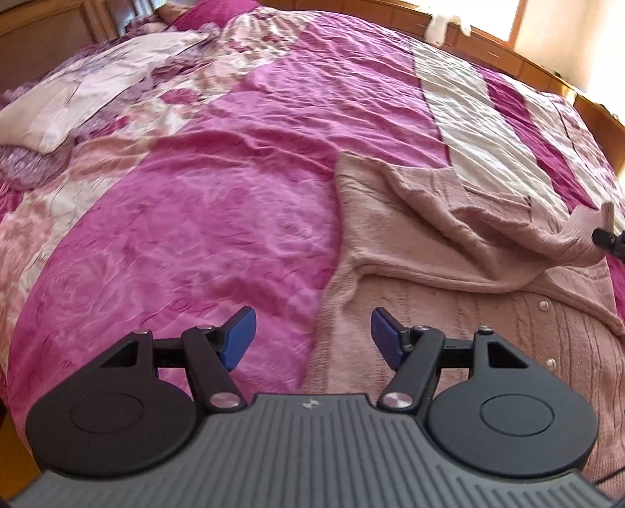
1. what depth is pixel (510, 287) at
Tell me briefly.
Looks like 24.0 centimeters.
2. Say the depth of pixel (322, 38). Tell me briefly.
Close to 84.5 centimeters.
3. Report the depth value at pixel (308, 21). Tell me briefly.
Roughly 90.6 centimeters.
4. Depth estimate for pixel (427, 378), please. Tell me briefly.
I'd estimate 6.8 centimeters.
